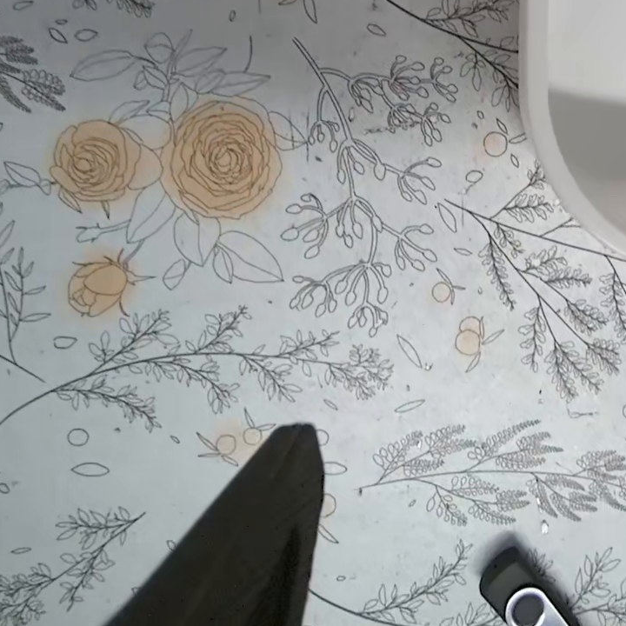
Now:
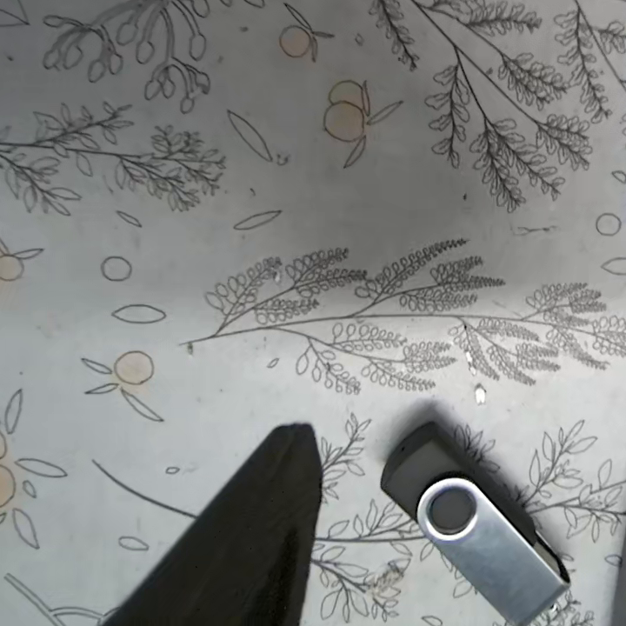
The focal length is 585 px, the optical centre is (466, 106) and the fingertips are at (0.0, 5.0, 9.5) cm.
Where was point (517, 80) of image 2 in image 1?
[575, 316]
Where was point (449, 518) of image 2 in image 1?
[525, 616]
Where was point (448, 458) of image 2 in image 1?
[525, 573]
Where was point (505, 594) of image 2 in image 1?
out of view
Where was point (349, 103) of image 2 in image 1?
[471, 331]
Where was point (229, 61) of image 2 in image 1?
[400, 304]
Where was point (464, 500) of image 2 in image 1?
[536, 604]
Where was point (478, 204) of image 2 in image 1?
[548, 397]
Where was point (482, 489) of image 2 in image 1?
[548, 596]
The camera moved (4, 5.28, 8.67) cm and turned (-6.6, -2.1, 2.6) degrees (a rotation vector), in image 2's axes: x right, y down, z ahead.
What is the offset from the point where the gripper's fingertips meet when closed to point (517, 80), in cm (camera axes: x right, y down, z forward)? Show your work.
Same point in image 1: (575, 316)
Lens distortion: small, but non-square pixels can throw off triangulation
Depth by eye ≈ 14.1 cm
Right of the camera = (x − centre x) × depth ÷ focal length = (517 − 466) × 14.1 ÷ 585 = 1.2 cm
Down from the camera = (y − centre y) × depth ÷ focal length = (80 − 106) × 14.1 ÷ 585 = -0.6 cm
From the fingertips = (right, down, depth) − fingertips = (1.2, -0.6, 14.1) − (0.0, 5.0, 9.5) = (1.2, -5.6, 4.6) cm
Between the fingers? no
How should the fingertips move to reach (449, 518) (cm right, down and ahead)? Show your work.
Same point in image 1: (525, 616)
Lens distortion: small
Corrected for the turn = (525, 616) rotated by (6.6, 2.1, -2.6) degrees = (561, 507)
Disparity in x = 561 − 449 = 112 px
Pixels from centre = 561 − 466 = 95 px
Depth = (focal length × move right − pixels from centre × move ahead) ÷ disparity = (585 × 4 − 95 × 8.67) ÷ 112 = (2340 − 823.65) ÷ 112 = 1516.35 ÷ 112 = 13.5 cm
Right of the camera ≈ -0.4 cm
Down from the camera ≈ 8.9 cm
From the fingertips = (right, down, depth) − fingertips = (-0.4, 8.9, 13.5) − (0.0, 5.0, 9.5) = (-0.4, 3.9, 4.0) cm
Between the fingers? no
